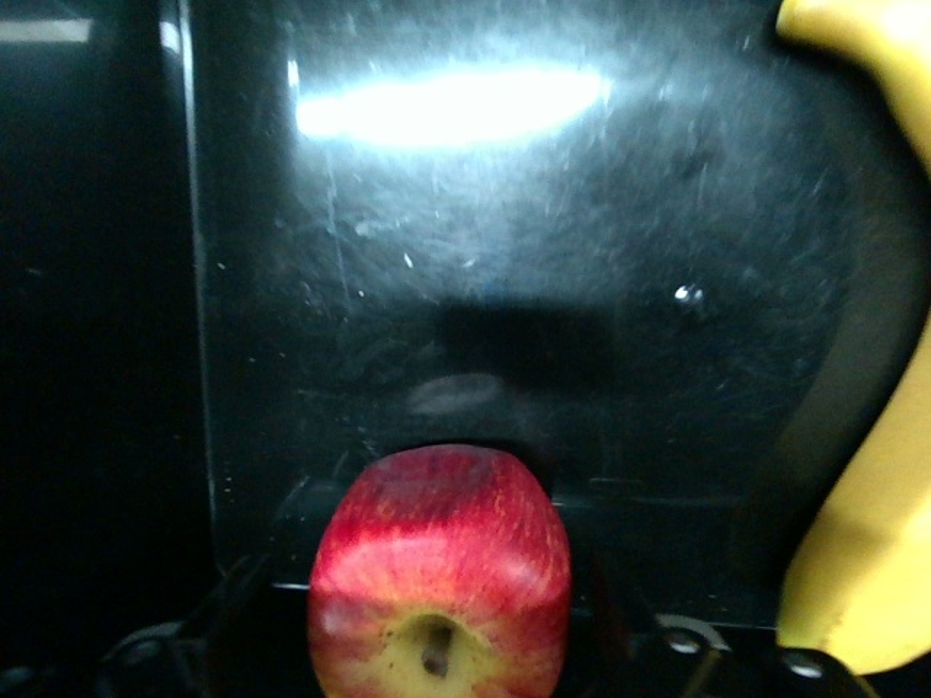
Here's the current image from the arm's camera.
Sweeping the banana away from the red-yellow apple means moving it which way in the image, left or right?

right

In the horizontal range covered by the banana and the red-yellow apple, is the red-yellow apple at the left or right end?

left

